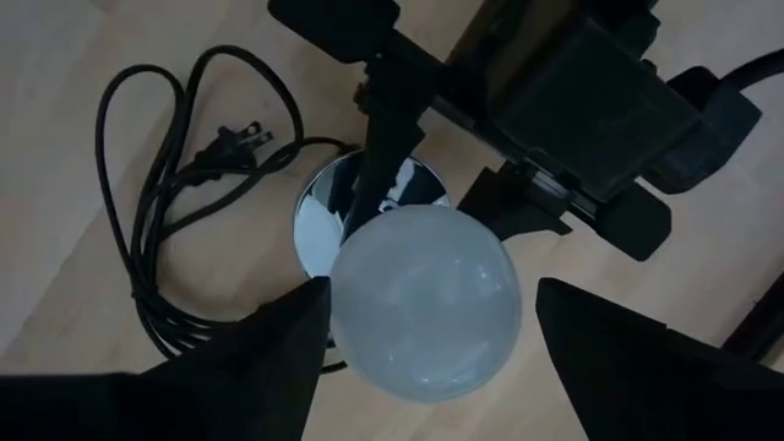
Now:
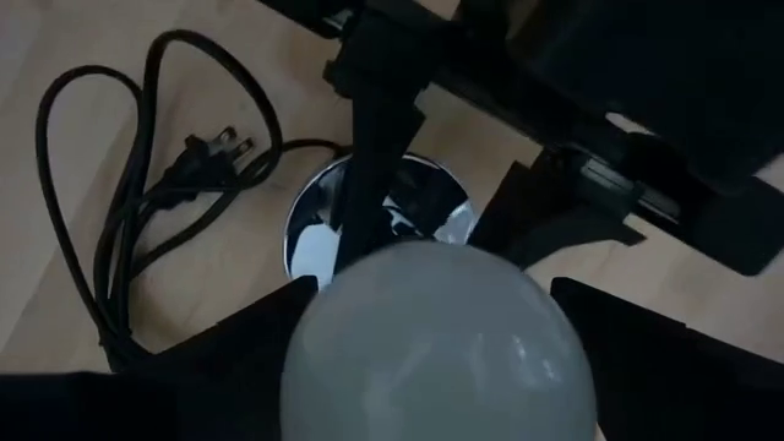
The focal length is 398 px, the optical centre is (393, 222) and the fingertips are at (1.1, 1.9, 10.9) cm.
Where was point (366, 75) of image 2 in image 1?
[384, 99]
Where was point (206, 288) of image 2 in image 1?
[222, 256]
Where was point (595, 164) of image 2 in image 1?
[542, 175]
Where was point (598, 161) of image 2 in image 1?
[544, 173]
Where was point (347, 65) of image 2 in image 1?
[373, 92]
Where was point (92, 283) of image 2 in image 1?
[129, 241]
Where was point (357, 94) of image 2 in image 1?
[374, 112]
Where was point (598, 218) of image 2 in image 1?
[542, 214]
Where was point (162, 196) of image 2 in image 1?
[192, 175]
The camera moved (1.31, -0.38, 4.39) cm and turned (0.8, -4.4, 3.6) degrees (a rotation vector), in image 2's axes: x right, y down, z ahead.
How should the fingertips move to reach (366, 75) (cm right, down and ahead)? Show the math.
Match in image 1: (384, 99)
Lens distortion: small
Corrected for the turn = (384, 99) rotated by (-0.8, 4.4, -3.6) degrees = (407, 105)
Shift in x = 407 - 366 = 41 px
Pixels from centre = 407 - 393 = 14 px
Depth = (focal length * move right - pixels from centre * move ahead) / shift = (398 * 1.31 - 14 * 4.39) / 41 = (521.38 - 61.46) / 41 = 459.92 / 41 = 11.2 cm
Right of the camera = (x - centre x) * depth / focal length = (366 - 393) * 11.2 / 398 = -0.8 cm
Down from the camera = (y - centre y) * depth / focal length = (75 - 222) * 11.2 / 398 = -4.1 cm
Offset = (right, down, depth) - fingertips = (-0.8, -4.1, 11.2) - (1.1, 1.9, 10.9) = (-1.9, -6.0, 0.3) cm
If I closed now, would that point be between the fingertips? no
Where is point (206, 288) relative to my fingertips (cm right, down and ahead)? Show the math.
Match in image 1: (222, 256)
Lens distortion: small
Corrected for the turn = (222, 256) rotated by (-0.8, 4.4, -3.6) degrees = (259, 270)
Shift in x = 259 - 206 = 53 px
Pixels from centre = 259 - 393 = -134 px
Depth = (focal length * move right - pixels from centre * move ahead) / shift = (398 * 1.31 - (-134) * 4.39) / 53 = (521.38 - (-588.26)) / 53 = 1109.64 / 53 = 20.9 cm
Right of the camera = (x - centre x) * depth / focal length = (206 - 393) * 20.9 / 398 = -9.8 cm
Down from the camera = (y - centre y) * depth / focal length = (288 - 222) * 20.9 / 398 = 3.5 cm
Offset = (right, down, depth) - fingertips = (-9.8, 3.5, 20.9) - (1.1, 1.9, 10.9) = (-10.9, 1.6, 10.0) cm
If I closed now, would that point be between the fingertips? no
